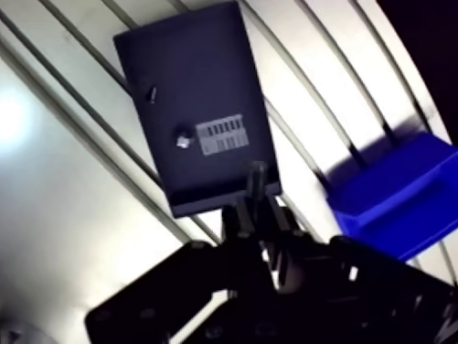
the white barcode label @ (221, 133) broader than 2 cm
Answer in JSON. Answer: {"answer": true}
